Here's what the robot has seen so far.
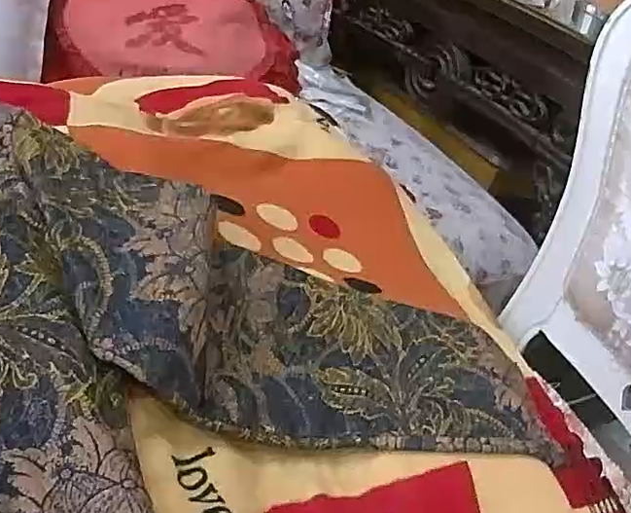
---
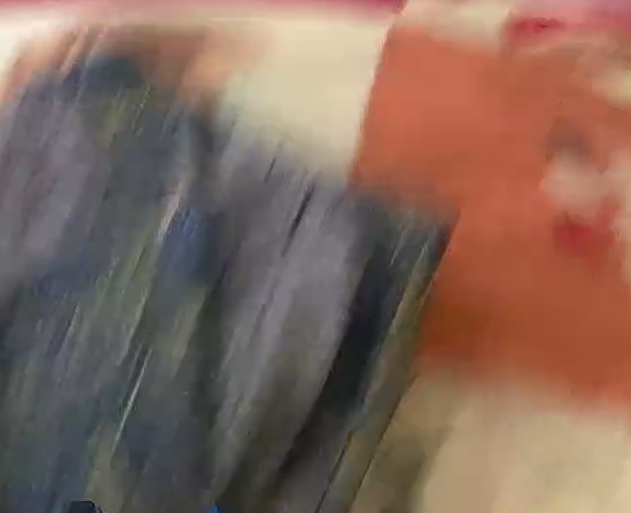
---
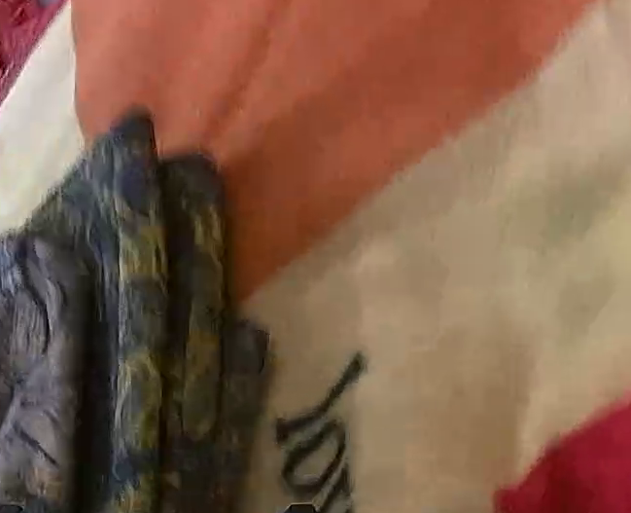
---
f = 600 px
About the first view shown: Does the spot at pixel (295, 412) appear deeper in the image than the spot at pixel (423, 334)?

no

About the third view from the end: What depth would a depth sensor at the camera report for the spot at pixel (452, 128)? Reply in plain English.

1.189 m from the camera.

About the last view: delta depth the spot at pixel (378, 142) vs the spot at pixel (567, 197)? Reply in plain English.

That's about 0.026 m.

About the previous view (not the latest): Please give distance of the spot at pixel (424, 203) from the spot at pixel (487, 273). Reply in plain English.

My estimate is 0.045 m.

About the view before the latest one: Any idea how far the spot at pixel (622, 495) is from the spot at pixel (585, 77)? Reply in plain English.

Around 0.305 m.

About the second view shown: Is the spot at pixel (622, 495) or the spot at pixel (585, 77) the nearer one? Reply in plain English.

The spot at pixel (622, 495) is nearer.

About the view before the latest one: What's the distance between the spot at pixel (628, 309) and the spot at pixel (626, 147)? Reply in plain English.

Estimated: 0.142 m.

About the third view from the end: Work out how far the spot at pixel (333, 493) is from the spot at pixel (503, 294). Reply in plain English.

Straight line: 0.512 m.

